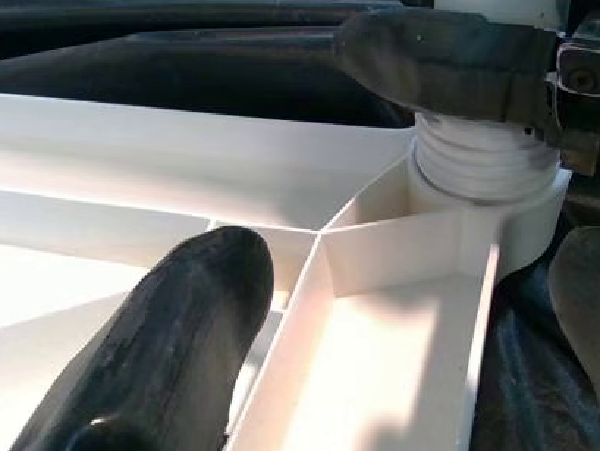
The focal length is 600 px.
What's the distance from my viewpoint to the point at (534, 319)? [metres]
Depth: 0.179m.
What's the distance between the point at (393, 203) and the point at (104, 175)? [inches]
It comes to 4.7in.
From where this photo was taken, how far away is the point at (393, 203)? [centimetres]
Somewhere near 18.8cm.
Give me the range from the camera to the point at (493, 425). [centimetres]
16.0cm.
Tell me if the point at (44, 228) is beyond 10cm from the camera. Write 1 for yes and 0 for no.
1
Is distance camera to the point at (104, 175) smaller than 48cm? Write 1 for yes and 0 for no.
1
